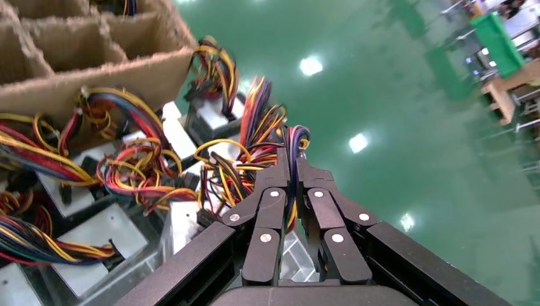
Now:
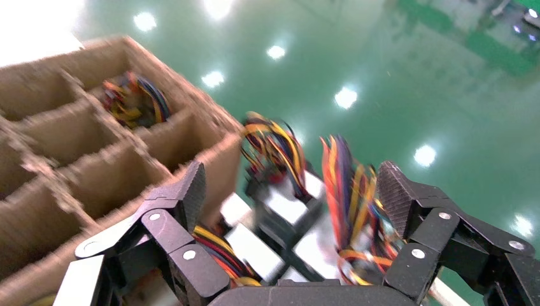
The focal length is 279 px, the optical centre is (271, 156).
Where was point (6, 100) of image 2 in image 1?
out of view
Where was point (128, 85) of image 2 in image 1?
out of view
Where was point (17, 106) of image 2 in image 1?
out of view
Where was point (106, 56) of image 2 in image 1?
out of view
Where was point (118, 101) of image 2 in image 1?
out of view
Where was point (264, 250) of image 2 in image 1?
[186, 141]
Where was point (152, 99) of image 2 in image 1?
out of view
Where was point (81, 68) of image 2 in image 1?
out of view
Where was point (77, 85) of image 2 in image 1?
out of view
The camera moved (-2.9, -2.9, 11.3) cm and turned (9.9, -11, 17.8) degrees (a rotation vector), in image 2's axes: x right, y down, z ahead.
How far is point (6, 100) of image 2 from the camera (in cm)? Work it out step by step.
In image 1: out of view, so can't triangulate
Estimated depth ≈ 34.6 cm
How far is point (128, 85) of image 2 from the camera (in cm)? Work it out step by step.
In image 1: out of view, so can't triangulate
Estimated depth ≈ 37.0 cm
